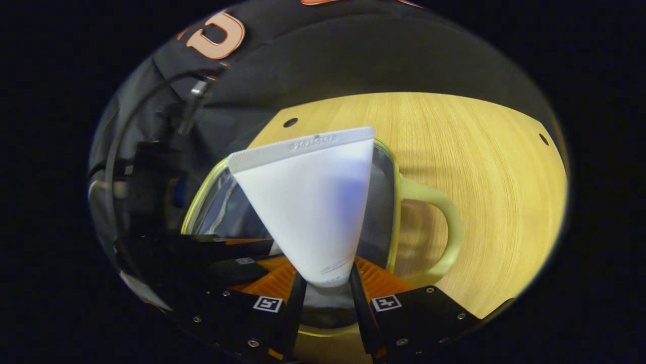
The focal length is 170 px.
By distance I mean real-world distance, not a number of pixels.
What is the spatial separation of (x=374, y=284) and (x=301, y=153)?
0.098 metres

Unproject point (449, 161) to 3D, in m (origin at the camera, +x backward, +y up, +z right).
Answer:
(-0.211, 0.071, 0.214)

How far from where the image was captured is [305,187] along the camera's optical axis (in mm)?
68

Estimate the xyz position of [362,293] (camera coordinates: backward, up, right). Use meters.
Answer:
(-0.083, -0.066, 0.025)

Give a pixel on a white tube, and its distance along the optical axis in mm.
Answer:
[313, 202], 73 mm

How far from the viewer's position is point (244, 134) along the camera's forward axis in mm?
706

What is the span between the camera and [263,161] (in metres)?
0.059

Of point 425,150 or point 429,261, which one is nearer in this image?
point 429,261

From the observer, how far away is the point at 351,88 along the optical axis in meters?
0.395

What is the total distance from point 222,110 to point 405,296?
2.752ft

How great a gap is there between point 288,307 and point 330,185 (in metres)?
0.078

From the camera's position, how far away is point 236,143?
72.0 centimetres

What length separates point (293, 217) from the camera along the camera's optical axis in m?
0.074

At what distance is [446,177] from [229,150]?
87.4 cm

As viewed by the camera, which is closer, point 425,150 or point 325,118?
point 425,150

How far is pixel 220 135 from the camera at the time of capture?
0.664m

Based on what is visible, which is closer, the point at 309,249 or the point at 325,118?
the point at 309,249

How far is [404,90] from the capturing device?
1.125ft
